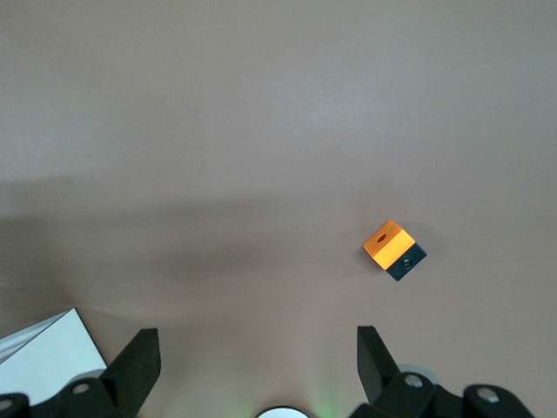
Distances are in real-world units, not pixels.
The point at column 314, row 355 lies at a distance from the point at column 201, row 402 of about 26 cm.
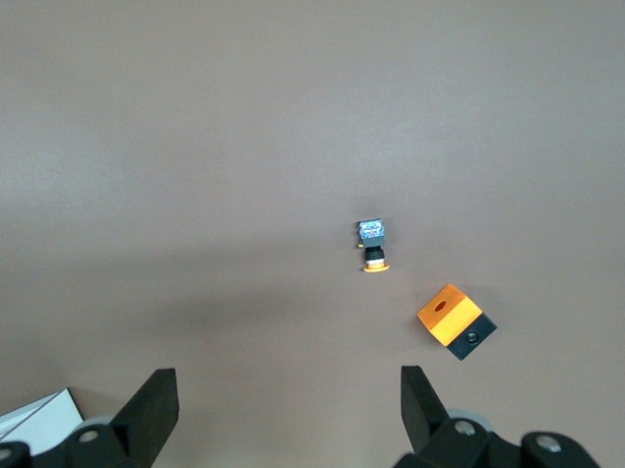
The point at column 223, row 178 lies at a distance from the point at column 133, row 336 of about 30 cm.
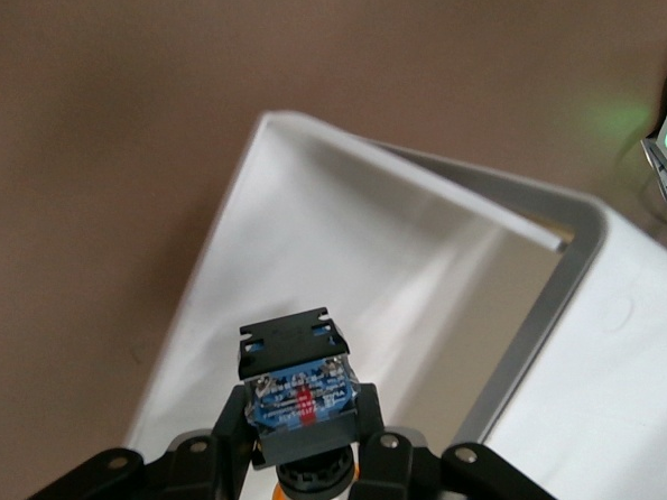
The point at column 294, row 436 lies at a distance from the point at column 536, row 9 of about 46 cm.
